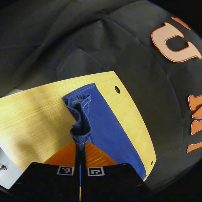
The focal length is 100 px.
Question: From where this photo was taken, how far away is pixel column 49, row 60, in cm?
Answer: Looks like 67.7 centimeters.

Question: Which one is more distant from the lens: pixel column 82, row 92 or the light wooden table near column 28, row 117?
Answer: Pixel column 82, row 92 is further.

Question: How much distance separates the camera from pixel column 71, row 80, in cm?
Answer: It's 37.2 centimeters away.

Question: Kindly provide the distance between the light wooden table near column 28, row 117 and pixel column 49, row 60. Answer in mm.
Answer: That's roughly 720 millimeters.

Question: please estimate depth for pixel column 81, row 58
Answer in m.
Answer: Maybe 0.710 meters.

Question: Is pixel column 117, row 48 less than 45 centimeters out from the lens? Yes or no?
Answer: No

